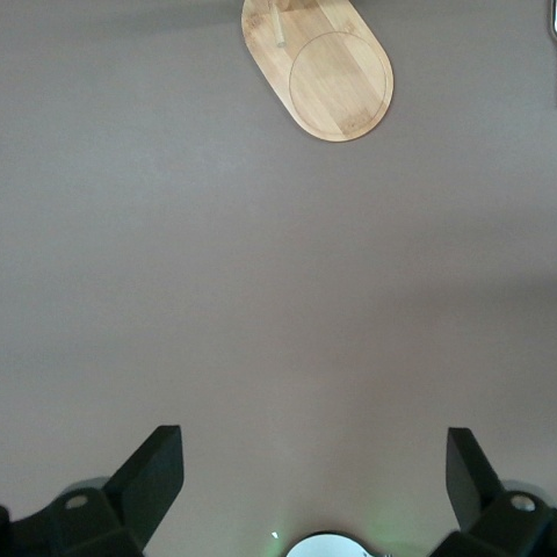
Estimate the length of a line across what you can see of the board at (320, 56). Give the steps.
Real span ~ 13.8 cm
Opposite edges: (272, 89), (367, 26)
Apparent span = sqrt((367 - 272)**2 + (89 - 26)**2) = 114 px
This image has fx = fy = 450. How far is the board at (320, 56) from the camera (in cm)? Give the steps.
Depth = focal length * real span / apparent span = 450 * 13.8 / 114 = 54.5 cm
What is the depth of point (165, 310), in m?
0.630
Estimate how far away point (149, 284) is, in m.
0.621
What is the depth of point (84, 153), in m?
0.582
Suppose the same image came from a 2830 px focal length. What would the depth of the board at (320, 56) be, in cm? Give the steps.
Depth = focal length * real span / apparent span = 2830 * 13.8 / 114 = 342.6 cm
